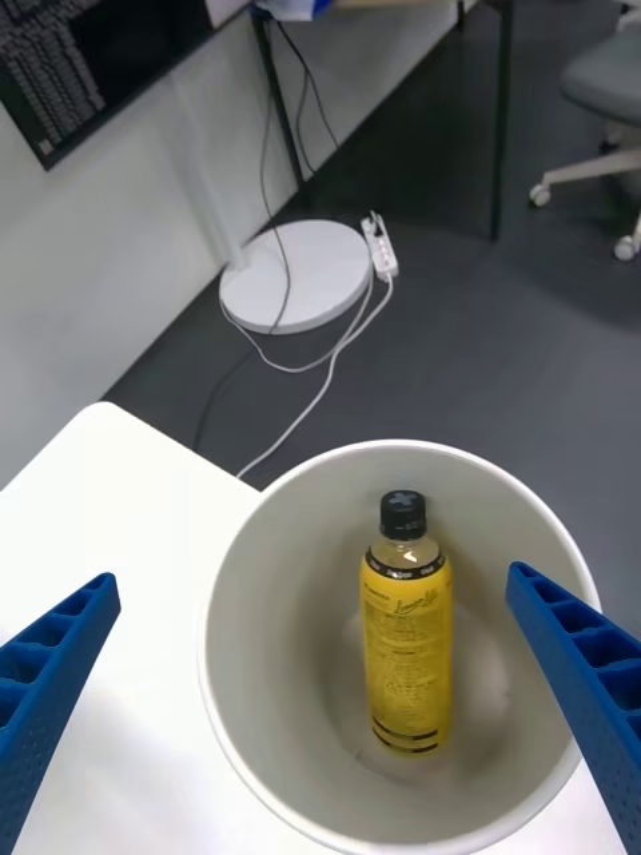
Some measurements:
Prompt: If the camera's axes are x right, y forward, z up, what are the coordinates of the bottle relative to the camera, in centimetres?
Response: (5.8, 33.6, -10.1)

